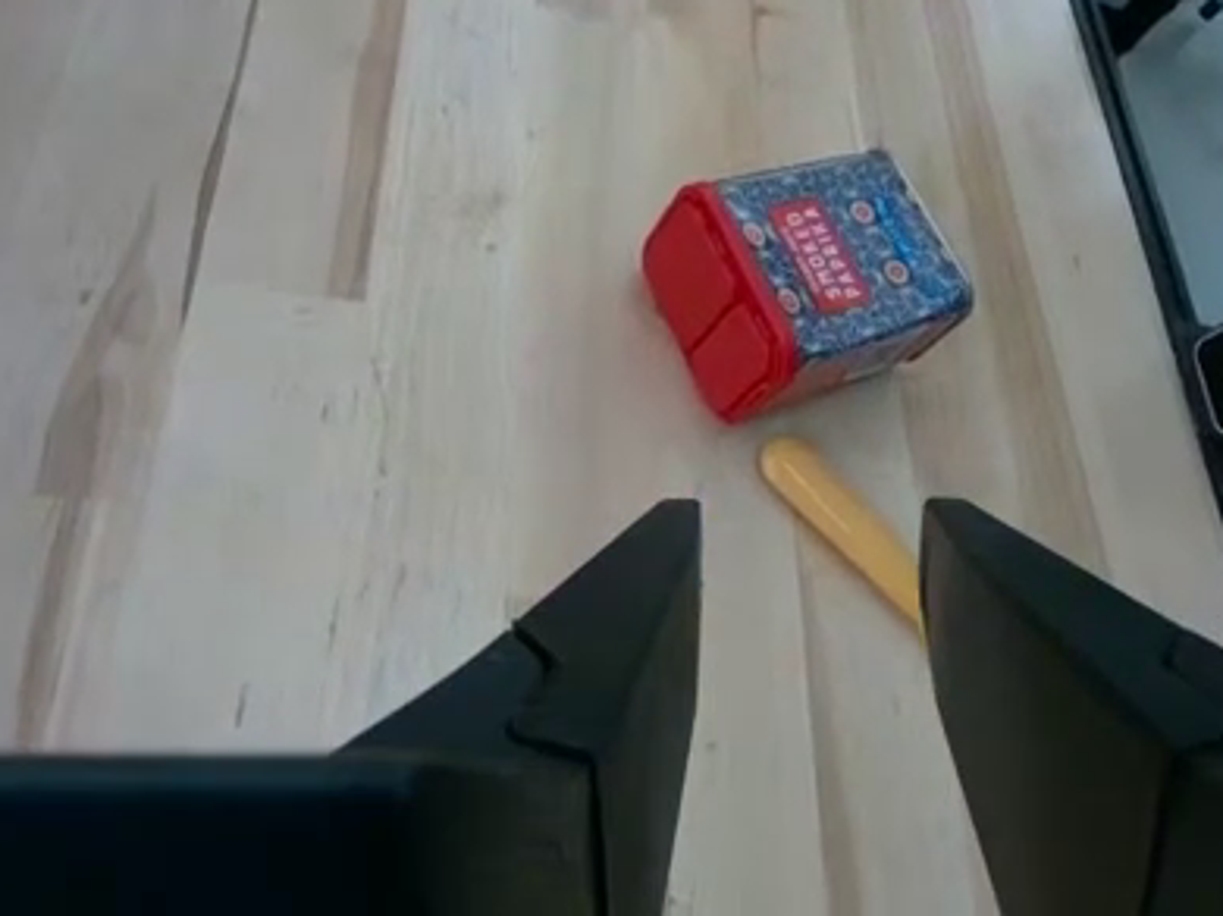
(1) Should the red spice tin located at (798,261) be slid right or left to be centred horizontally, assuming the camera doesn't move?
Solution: left
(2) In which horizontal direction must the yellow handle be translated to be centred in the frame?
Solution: left
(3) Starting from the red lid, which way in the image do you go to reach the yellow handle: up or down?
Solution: down
